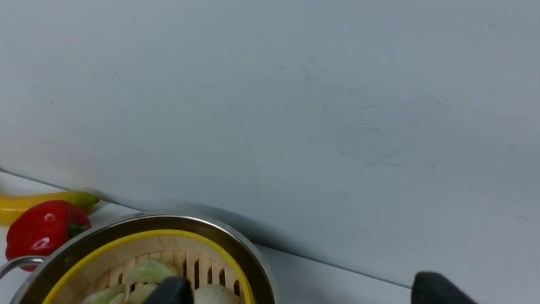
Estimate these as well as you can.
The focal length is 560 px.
- depth at the pot at pixel column 270, row 303: 54.7 cm
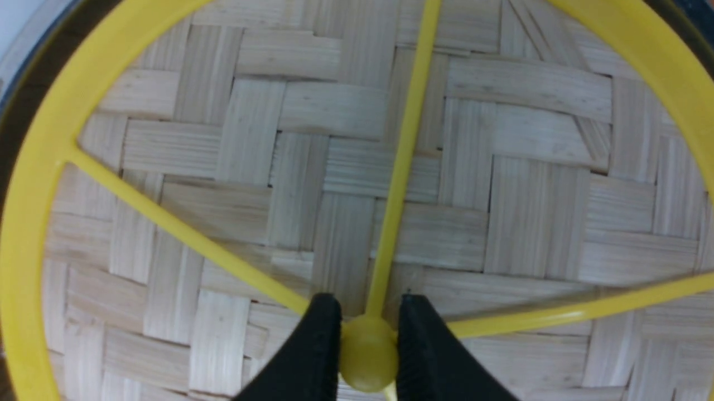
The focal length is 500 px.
- depth at the knob at pixel column 367, row 356: 10.4 cm
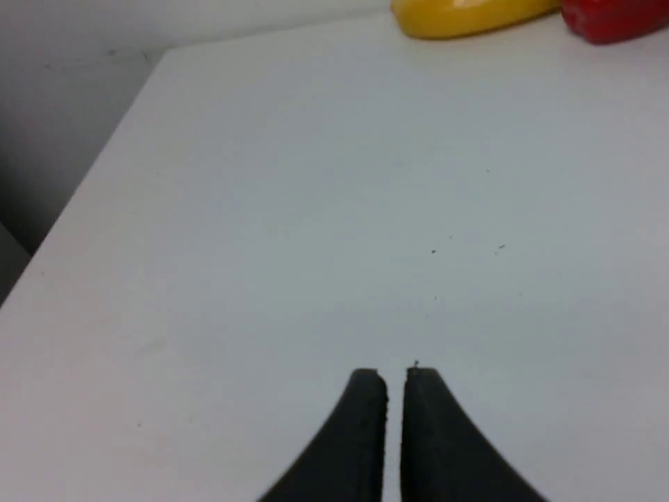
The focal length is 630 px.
- depth at the point at column 328, row 104: 45.3 cm
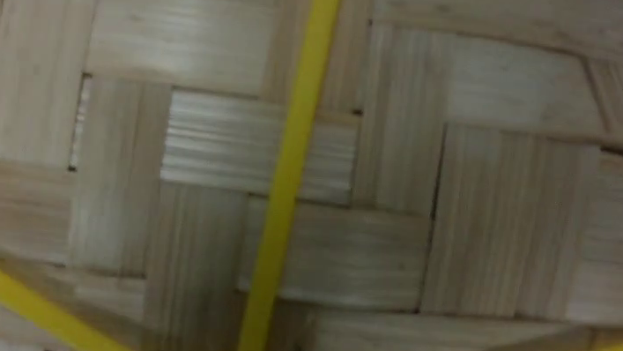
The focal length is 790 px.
- depth at the point at column 358, row 172: 12.2 cm
